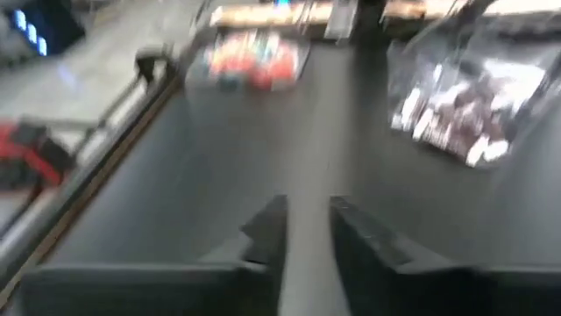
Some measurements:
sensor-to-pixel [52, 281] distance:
0.034 metres.
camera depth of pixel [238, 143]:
0.416 metres.
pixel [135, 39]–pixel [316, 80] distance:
3.056 metres.
